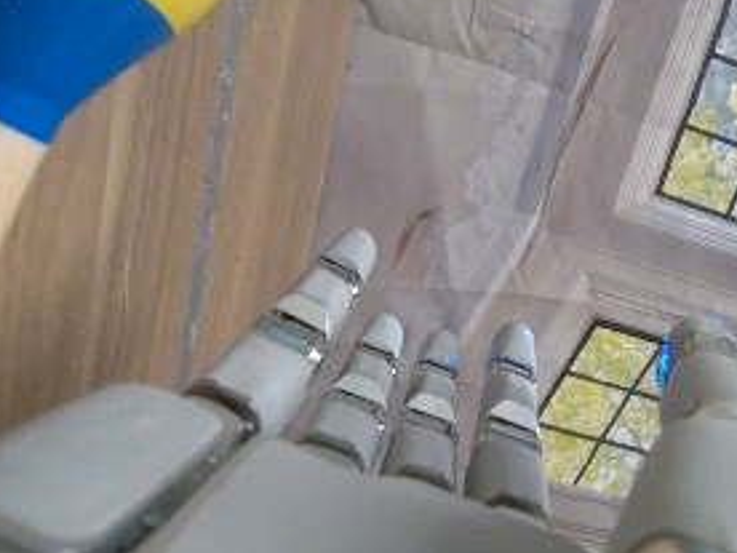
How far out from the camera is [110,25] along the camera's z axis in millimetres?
124

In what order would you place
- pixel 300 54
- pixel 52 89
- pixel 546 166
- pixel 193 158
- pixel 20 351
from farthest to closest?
pixel 546 166, pixel 300 54, pixel 193 158, pixel 20 351, pixel 52 89

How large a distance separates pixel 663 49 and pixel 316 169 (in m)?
0.305

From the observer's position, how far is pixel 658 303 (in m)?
0.522

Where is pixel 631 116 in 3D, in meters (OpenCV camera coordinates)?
(0.229, -0.127, 0.499)

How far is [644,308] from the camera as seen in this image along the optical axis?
0.523m

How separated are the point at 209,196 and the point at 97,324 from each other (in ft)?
0.308

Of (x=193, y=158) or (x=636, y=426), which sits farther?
(x=636, y=426)

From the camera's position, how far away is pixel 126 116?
0.710 ft

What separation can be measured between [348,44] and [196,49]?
29.3 centimetres

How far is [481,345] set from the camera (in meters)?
0.542

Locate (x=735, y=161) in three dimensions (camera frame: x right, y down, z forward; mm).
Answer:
(324, -94, 492)

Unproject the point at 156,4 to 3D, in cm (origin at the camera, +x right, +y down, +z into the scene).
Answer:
(-3.9, -4.7, 12.6)

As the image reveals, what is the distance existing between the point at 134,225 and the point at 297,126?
0.209 m

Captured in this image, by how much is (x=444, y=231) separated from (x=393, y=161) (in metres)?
0.071

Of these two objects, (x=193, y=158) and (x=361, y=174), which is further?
(x=361, y=174)

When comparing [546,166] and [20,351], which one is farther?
[546,166]

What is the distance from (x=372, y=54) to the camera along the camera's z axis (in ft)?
1.745

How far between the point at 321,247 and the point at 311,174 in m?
0.078

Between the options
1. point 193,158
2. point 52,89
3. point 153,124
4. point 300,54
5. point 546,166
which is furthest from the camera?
point 546,166

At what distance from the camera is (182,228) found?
0.278 m

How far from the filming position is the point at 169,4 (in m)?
0.127

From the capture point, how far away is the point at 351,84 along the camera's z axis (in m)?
0.536
